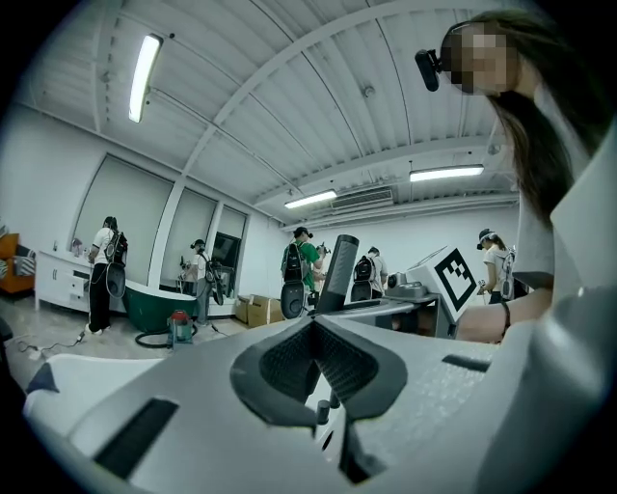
The spot at <328, 213> and the spot at <348, 123>: distance, in m? A rough figure will do. Digits only.
Answer: 2.4
how far between the spot at <253, 162> and the spot at <349, 218>
Answer in m. A rough figure will do. Digits only.
Answer: 2.4
Say the depth of the spot at <174, 264>. Answer in m. A rough figure will do. Digits only.
Answer: 2.3
Let me check the distance from the spot at <259, 178> to the spot at <174, 264>. Answer in m. A rough figure will do. Digits only.
Answer: 2.5
between the spot at <259, 178> and the spot at <253, 162> which is further from camera
Answer: spot at <259, 178>
